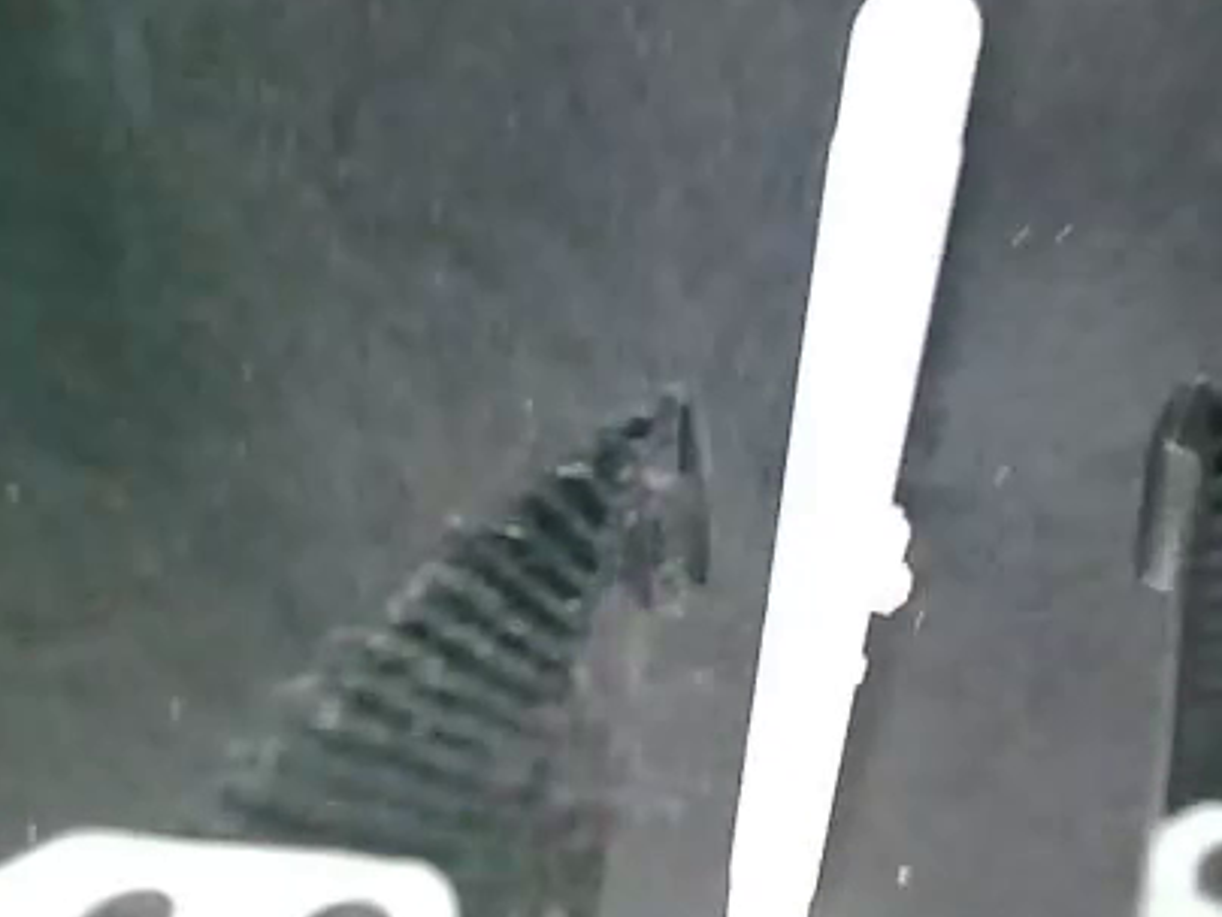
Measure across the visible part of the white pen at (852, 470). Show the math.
Real size ~ 1.3 cm
Opposite edges: (787, 461), (901, 477)
Size in the image = sqrt((901 - 787)**2 + (477 - 461)**2) = 115 px
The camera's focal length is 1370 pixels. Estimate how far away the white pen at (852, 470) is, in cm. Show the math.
Depth = focal length * real size / size in the image = 1370 * 1.3 / 115 = 15.5 cm
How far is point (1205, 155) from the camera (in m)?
0.14
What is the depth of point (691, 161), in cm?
14.3
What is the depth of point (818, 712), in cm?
18.2
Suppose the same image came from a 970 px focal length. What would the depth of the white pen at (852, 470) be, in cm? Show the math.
Depth = focal length * real size / size in the image = 970 * 1.3 / 115 = 11.0 cm
